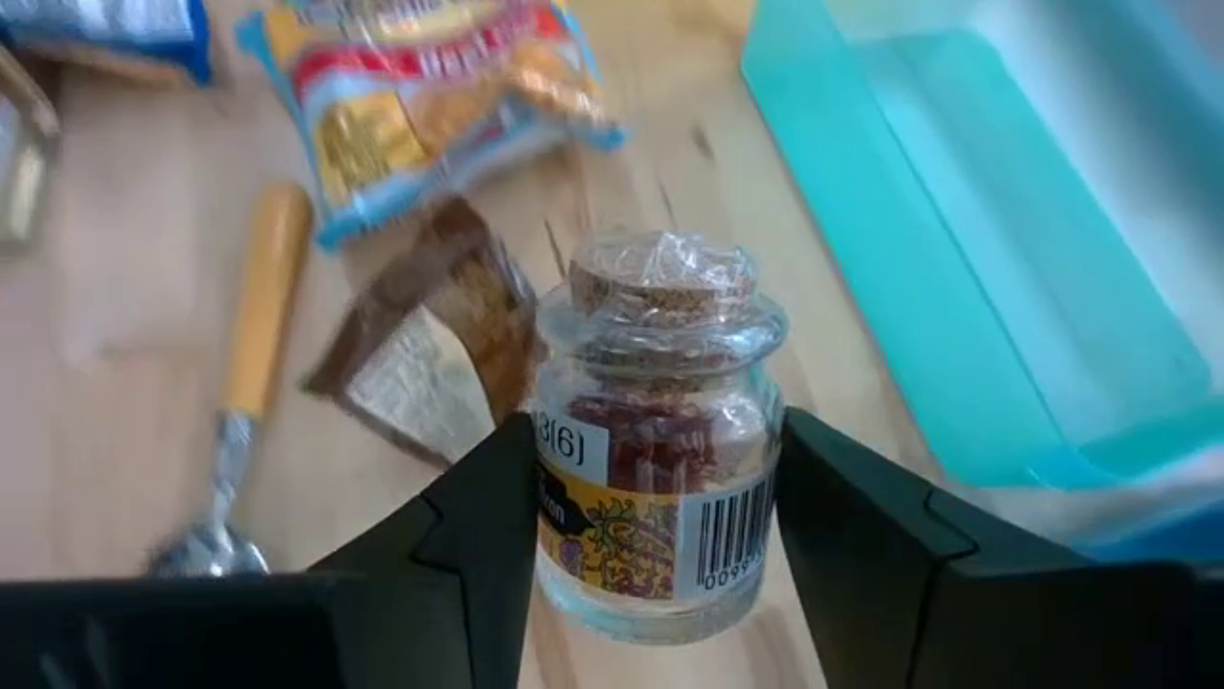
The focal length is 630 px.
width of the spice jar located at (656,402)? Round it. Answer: 3 cm
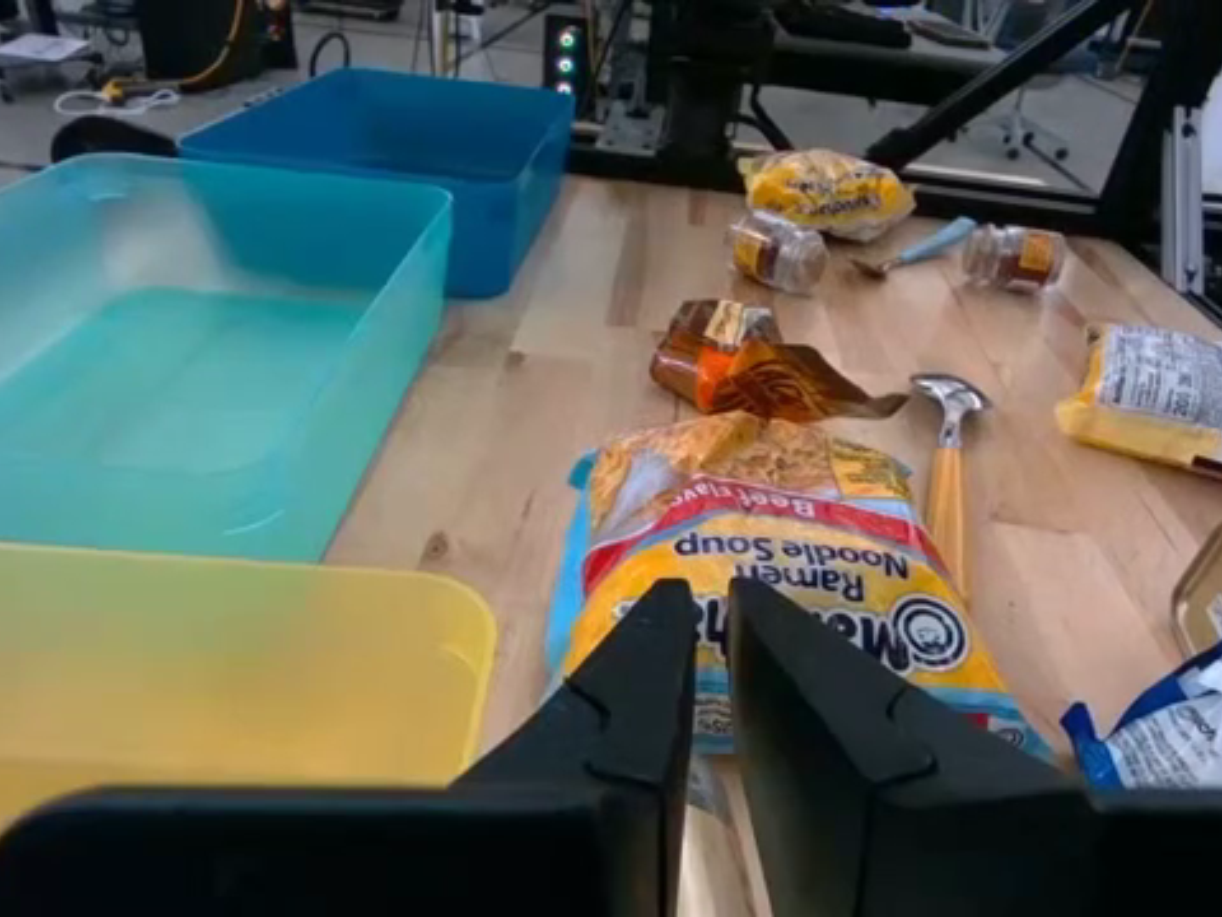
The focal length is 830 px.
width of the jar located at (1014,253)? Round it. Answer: 4 cm
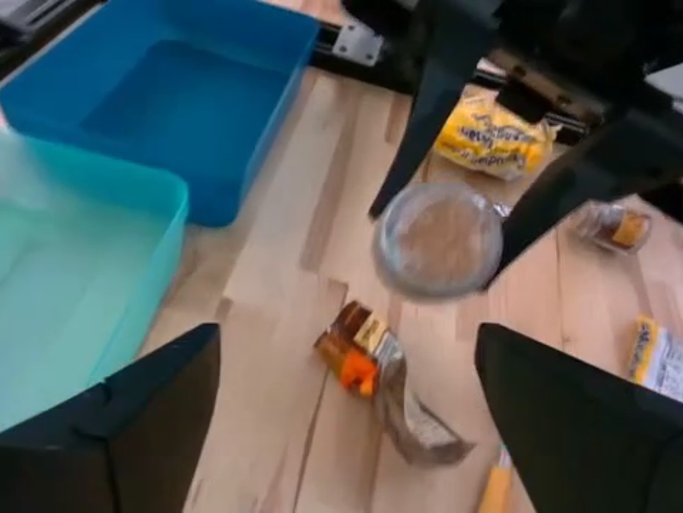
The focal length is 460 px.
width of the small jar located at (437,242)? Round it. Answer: 4 cm
